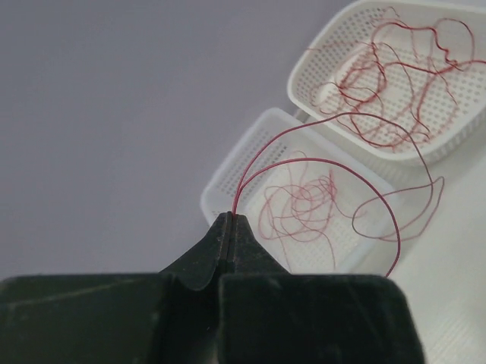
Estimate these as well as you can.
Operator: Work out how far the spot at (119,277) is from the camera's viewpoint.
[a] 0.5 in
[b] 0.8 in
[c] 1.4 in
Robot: c
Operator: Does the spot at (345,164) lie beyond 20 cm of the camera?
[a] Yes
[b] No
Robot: a
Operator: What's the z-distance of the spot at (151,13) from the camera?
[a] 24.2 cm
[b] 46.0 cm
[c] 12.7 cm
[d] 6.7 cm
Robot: b
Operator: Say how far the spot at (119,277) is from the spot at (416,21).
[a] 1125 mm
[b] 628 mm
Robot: b
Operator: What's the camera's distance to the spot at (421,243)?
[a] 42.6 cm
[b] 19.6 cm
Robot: a
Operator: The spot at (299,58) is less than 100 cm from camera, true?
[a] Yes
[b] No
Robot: a
